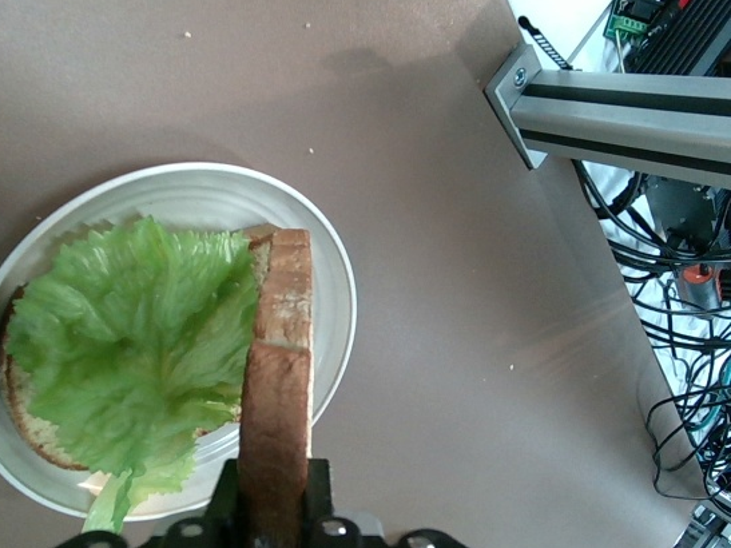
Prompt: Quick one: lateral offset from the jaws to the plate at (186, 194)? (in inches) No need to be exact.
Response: Left 2 inches

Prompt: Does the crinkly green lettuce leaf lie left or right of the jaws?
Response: Left

